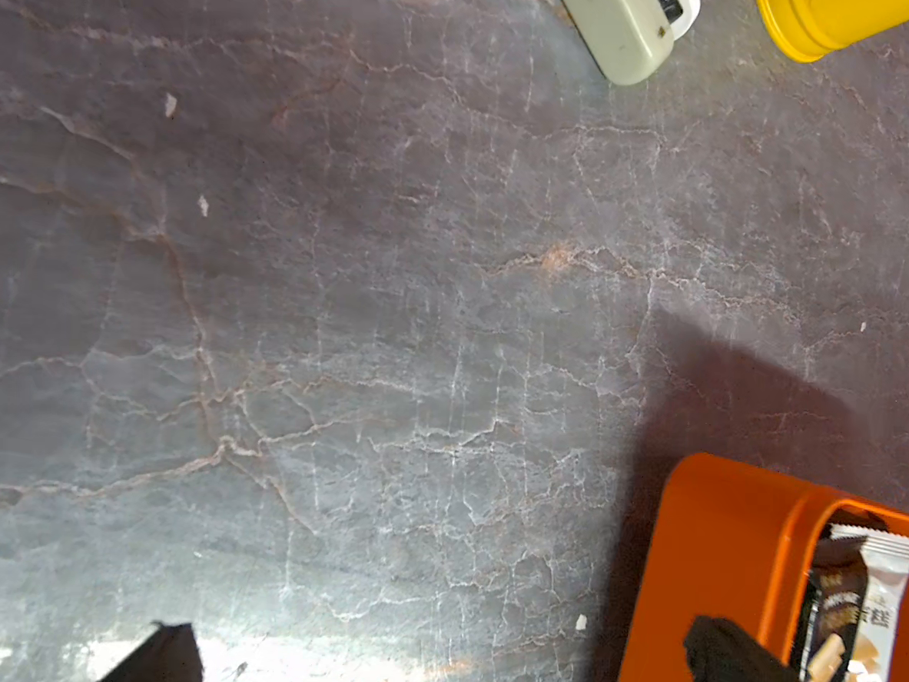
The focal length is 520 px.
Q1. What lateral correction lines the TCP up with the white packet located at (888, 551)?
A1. 22 centimeters to the right

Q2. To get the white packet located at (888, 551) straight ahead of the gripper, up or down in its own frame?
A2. Down

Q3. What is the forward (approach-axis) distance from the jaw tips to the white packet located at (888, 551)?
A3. Approx. 13 centimeters

